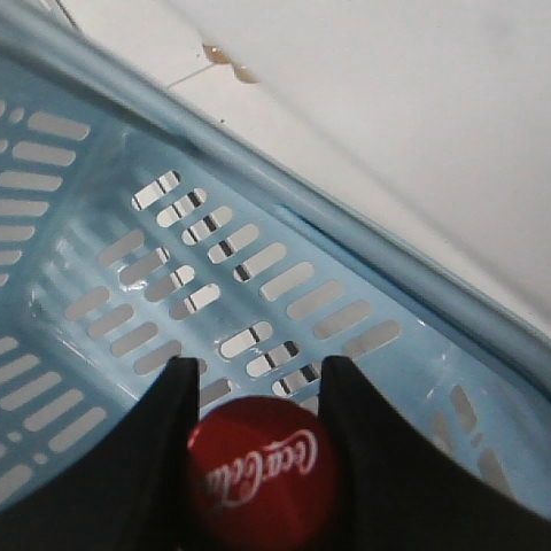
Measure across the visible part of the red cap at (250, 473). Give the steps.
True size ≈ 2.5 cm
Endpoints: (188, 473), (339, 473)
Size in the image = 339 - 188 = 151 px
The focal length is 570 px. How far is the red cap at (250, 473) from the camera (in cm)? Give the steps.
Depth = focal length × true size / size in the image = 570 × 2.5 / 151 = 9.4 cm
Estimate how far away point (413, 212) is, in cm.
35.8
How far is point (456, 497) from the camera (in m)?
0.070
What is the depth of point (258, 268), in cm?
32.6
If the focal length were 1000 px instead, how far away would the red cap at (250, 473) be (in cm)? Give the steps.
Depth = focal length × true size / size in the image = 1000 × 2.5 / 151 = 16.6 cm
